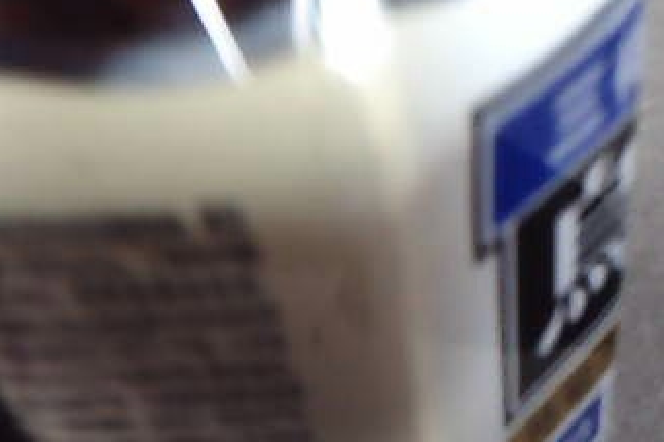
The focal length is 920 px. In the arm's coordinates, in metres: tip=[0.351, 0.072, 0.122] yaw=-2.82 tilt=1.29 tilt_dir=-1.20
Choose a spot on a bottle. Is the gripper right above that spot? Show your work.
Bottle: pixel (249, 136)
Going straight down, the gripper lands at: (414, 332)
Offset right in the picture ≈ -0.002 m
Offset up in the picture ≈ -0.031 m (measured in the arm's xy plane; from this camera angle, the point appears above the landing spot)
Picture right, in the arm's axes = (cos(yaw), sin(yaw)) = (cos(-2.82), sin(-2.82)) = (-0.949, -0.316)
Picture up, in the arm's axes = (-sin(yaw), cos(yaw)) = (0.316, -0.949)
Move = offset right · picture right + offset up · picture up = -0.002 · (-0.949, -0.316) + (-0.031) · (0.316, -0.949) = (-0.008, 0.030) m
Goal = tip + move = (0.351, 0.072) + (-0.008, 0.030) = (0.343, 0.102) m
Length of the move = √((-0.008)² + 0.030²) = 0.031 m
Lined up (within 0.02 m)? 0.031 ≥ 0.02, so no
